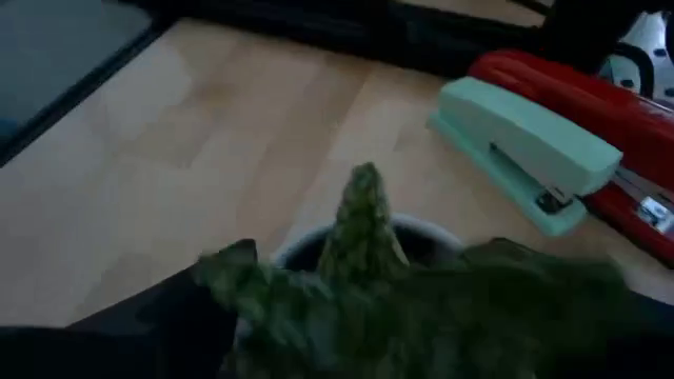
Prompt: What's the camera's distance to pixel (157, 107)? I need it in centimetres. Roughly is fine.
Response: 26 cm

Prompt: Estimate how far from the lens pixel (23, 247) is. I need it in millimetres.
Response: 196 mm

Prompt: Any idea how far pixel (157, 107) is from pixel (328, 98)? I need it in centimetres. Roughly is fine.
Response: 13 cm

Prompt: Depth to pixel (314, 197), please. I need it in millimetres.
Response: 216 mm

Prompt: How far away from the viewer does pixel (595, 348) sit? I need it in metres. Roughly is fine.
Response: 0.06 m

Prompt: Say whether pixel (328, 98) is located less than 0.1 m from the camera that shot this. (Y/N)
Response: N

